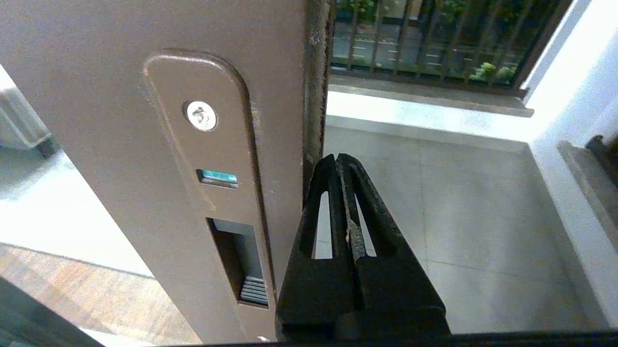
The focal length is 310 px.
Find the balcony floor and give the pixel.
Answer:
(459, 207)

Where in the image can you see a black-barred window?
(434,33)

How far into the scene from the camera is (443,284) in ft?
4.13

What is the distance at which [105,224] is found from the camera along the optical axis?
1352mm

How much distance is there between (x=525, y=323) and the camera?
1164mm

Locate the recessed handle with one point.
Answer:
(239,260)

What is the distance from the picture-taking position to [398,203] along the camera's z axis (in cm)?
153.3
